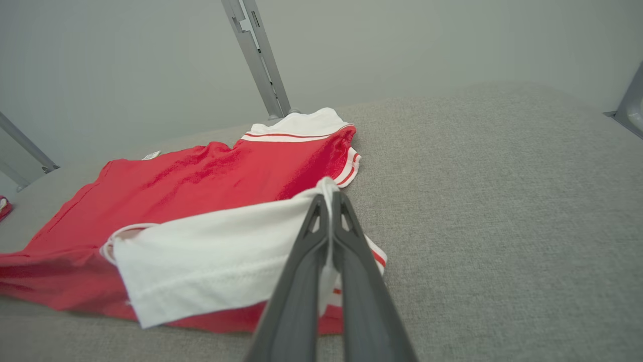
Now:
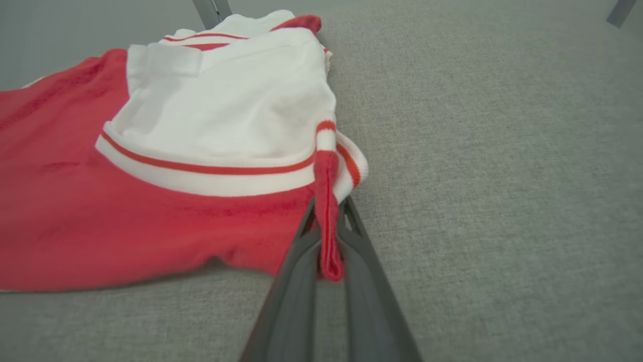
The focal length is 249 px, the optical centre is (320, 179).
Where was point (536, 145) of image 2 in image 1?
[503, 229]
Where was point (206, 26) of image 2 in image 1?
[266, 105]
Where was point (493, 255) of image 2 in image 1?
[461, 305]
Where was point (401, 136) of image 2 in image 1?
[407, 218]
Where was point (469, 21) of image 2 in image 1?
[468, 123]
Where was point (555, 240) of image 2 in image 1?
[506, 299]
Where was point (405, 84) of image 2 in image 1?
[413, 178]
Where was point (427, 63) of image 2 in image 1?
[431, 161]
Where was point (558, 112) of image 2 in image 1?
[525, 203]
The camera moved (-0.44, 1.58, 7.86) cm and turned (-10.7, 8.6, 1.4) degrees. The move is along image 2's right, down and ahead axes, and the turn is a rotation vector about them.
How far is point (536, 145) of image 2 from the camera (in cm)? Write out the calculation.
Match in image 1: (503, 229)
Lens distortion: small
With the camera's turn undone = (503, 229) rotated by (10.7, -8.6, -1.4) degrees = (449, 176)
Parallax in x = 449 - 536 = -87 px
Pixels from centre = 449 - 320 = 129 px
Depth = (focal length * move right - pixels from centre * move ahead) / parallax = (249 * (-0.44) - 129 * 7.86) / (-87) = (-109.56 - 1013.94) / (-87) = -1123.5 / (-87) = 12.9 cm
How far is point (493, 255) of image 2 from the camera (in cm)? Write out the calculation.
Match in image 1: (461, 305)
Lens distortion: small
With the camera's turn undone = (461, 305) rotated by (10.7, -8.6, -1.4) degrees = (410, 242)
Parallax in x = 410 - 493 = -83 px
Pixels from centre = 410 - 320 = 90 px
Depth = (focal length * move right - pixels from centre * move ahead) / parallax = (249 * (-0.44) - 90 * 7.86) / (-83) = (-109.56 - 707.4) / (-83) = -816.96 / (-83) = 9.8 cm
